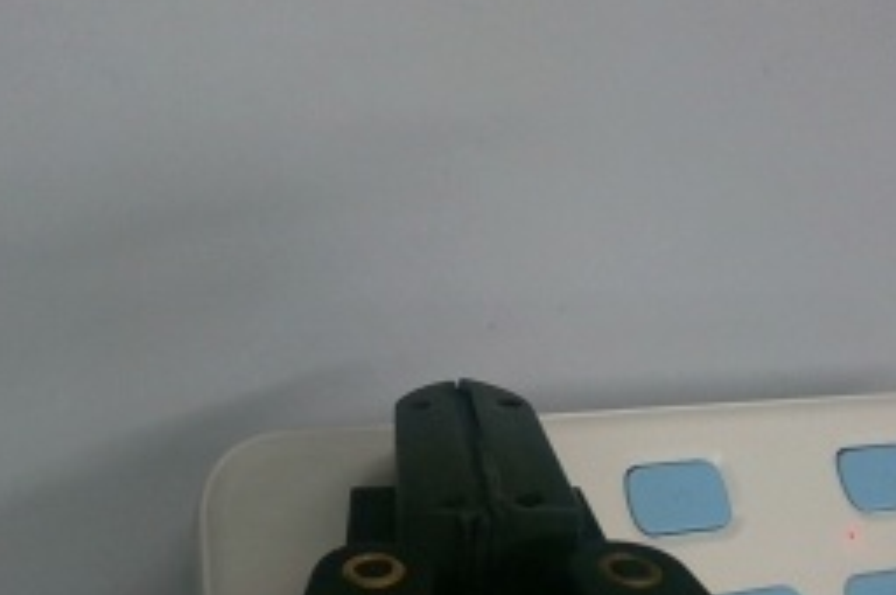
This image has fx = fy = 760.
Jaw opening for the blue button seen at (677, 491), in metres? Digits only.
0.012
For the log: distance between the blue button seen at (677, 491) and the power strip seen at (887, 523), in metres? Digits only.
0.040
